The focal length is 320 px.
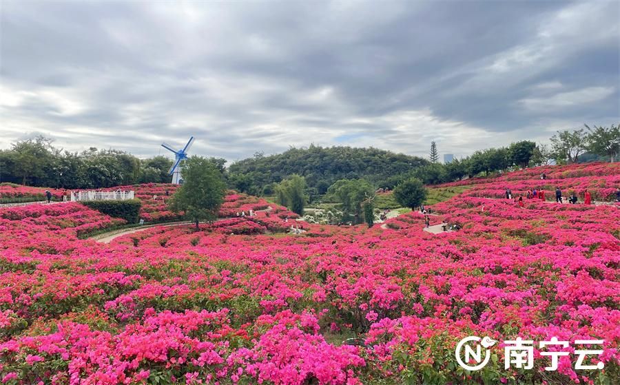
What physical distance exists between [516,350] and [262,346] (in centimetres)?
265

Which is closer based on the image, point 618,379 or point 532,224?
point 618,379

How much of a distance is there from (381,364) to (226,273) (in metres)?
4.43

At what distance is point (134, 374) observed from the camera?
3139mm

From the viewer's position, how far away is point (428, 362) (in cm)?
304

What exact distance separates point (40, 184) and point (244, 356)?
136ft

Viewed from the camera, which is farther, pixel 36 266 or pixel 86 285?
pixel 36 266

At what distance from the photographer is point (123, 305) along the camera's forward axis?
17.4 ft

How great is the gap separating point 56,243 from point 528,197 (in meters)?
26.7

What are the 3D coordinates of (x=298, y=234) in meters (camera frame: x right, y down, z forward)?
(-0.67, 2.50, 19.11)

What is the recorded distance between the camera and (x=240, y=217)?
86.9 ft

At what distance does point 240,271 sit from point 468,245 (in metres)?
6.30

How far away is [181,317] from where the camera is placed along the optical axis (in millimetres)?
4289

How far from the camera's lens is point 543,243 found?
9211 millimetres

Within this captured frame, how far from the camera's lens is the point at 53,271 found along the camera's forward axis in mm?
7219

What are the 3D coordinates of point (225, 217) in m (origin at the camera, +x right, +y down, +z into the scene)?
(-7.53, 2.21, 28.70)

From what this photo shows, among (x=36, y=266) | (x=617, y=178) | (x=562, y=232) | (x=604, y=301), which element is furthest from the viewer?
(x=617, y=178)

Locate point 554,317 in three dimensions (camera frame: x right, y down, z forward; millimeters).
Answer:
(3368, 1719, 4438)

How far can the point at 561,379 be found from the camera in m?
3.05

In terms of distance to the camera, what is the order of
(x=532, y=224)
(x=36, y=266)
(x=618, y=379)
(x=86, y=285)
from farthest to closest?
(x=532, y=224), (x=36, y=266), (x=86, y=285), (x=618, y=379)

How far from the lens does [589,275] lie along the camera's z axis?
228 inches

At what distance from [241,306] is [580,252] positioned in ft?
24.8

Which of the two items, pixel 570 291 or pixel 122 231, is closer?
pixel 570 291
